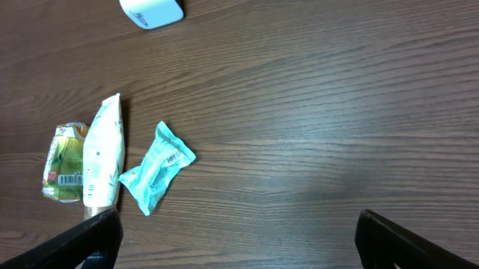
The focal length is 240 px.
1. Relative to the hand, does the black-and-white barcode at (67, 179) fall on the left or right?
left
2. How far left or right of the fingertips is the white tube at (103, 146)?
224 millimetres left
3. Would a 150 millimetres advance of the TCP along its approach vector fall short of the black-and-white barcode at (67, 179)?
yep
